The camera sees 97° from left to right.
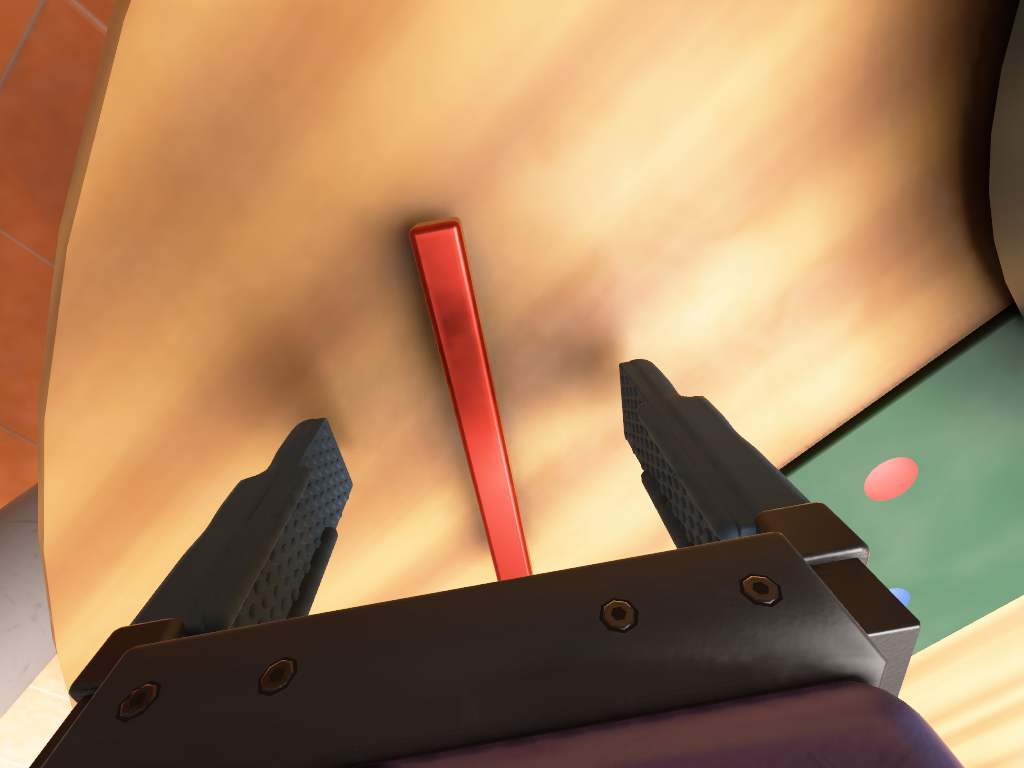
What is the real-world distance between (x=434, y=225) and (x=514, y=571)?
128mm

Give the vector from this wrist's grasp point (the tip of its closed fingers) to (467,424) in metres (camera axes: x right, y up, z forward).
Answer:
(-0.004, 0.001, -0.007)

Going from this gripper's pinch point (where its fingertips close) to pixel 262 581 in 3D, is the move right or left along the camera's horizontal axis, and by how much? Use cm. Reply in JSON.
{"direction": "left", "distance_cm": 4.3}

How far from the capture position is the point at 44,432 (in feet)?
0.523

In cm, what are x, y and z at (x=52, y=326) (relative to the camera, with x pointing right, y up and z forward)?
(-14.9, 1.9, 14.8)

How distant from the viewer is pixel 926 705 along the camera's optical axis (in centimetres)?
27.4

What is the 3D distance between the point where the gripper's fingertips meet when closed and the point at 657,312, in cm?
7.2

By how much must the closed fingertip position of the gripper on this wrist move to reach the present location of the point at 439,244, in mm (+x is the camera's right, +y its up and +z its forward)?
(-9, 51, -31)

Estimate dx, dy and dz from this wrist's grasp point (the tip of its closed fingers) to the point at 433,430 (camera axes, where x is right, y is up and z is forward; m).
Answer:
(-0.019, -0.003, 0.017)

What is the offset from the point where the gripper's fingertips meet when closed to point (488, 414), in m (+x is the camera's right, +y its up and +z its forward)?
(0.003, 0.004, -0.008)

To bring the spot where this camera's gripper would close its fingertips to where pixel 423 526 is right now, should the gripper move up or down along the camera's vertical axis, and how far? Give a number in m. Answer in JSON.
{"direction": "down", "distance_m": 0.045}

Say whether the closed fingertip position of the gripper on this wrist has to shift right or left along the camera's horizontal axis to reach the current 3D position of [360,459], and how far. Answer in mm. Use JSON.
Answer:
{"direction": "left", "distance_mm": 47}

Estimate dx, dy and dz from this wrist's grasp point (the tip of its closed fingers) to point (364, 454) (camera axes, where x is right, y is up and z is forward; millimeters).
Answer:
(-45, -13, 20)

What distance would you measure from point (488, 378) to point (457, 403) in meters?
0.013

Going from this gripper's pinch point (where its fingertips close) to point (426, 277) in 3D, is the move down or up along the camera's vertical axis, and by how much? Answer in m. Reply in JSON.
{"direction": "up", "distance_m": 0.043}

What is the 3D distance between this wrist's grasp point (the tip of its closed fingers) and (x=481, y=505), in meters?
0.030

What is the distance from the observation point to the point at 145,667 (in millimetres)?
61

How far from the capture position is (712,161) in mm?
137

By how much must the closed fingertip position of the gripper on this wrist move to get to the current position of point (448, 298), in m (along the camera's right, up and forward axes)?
(-0.007, 0.038, -0.024)
